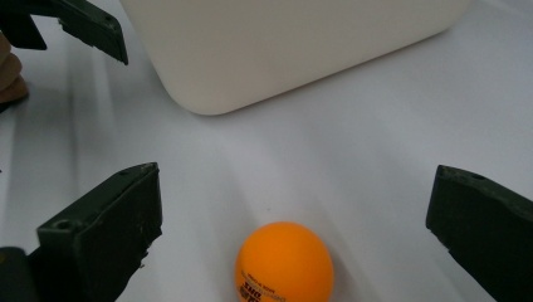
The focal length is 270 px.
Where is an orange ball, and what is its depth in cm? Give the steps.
Position in the image: (283, 266)
Edge pixels: (236, 261), (331, 261)
Size in pixels = 331 - 236 = 95 px
True size ≈ 3.7 cm
Distance from the camera = focal length × true size / size in pixels = 270 × 3.7 / 95 = 10.5 cm
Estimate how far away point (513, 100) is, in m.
0.18
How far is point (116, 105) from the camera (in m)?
0.20
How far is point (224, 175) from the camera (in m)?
0.16
